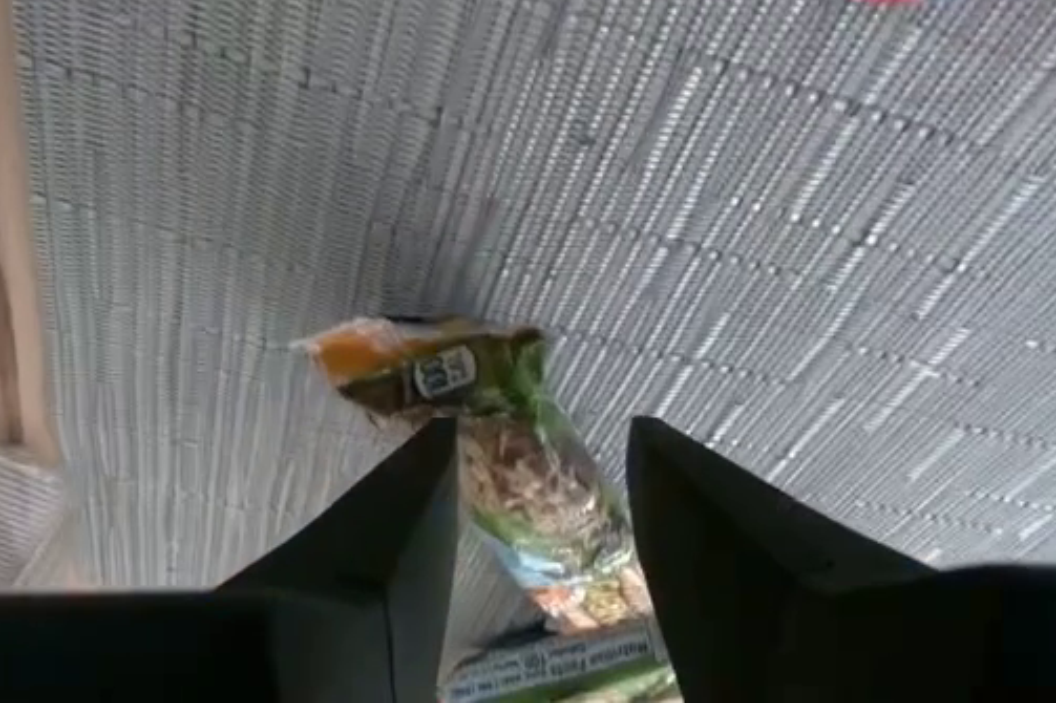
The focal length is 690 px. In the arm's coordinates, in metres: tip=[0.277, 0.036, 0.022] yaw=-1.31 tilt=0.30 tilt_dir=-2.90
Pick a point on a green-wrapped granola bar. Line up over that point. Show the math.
Green-wrapped granola bar: pixel (519, 475)
Spot straight below the gripper: (533, 373)
Error right in the picture ~ -0.003 m
Error up in the picture ~ -0.018 m
Picture right, in the arm's axes = (cos(yaw), sin(yaw)) = (cos(-1.31), sin(-1.31)) = (0.258, -0.966)
Picture up, in the arm's axes = (-sin(yaw), cos(yaw)) = (0.966, 0.258)
Move = error right * picture right + error up * picture up = -0.003 * (0.258, -0.966) + (-0.018) * (0.966, 0.258) = (-0.018, -0.002) m
Goal = tip + move = (0.277, 0.036) + (-0.018, -0.002) = (0.259, 0.034) m
Distance to move = sqrt((-0.018)**2 + (-0.002)**2) = 0.018 m
Already lined up (within 0.02 m)? 0.018 < 0.02, so yes
